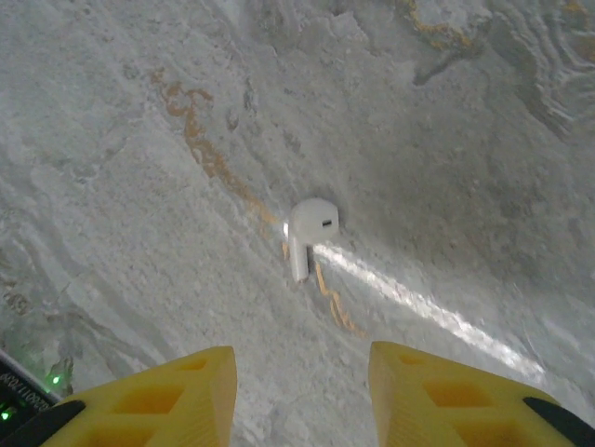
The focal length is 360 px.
Which of these two is further from the camera: the point at (281, 347), the loose earbud at (307, 235)?
the point at (281, 347)

Report the depth value at the point at (575, 205). Answer in cm.
9.8 cm

Depth to the point at (277, 18), please. Answer in cm.
11.2 cm

How much farther into the scene does the point at (197, 74) lie than the point at (509, 253)? Answer in cm.
2.1 cm

what depth is the point at (310, 215) at
Answer in cm.
11.9 cm

Give the 3D distance separating the point at (277, 18) and the loose earbud at (307, 235). Answer in cm.
6.9 cm

What's the depth to the point at (312, 154)? Answer in cm.
12.1 cm

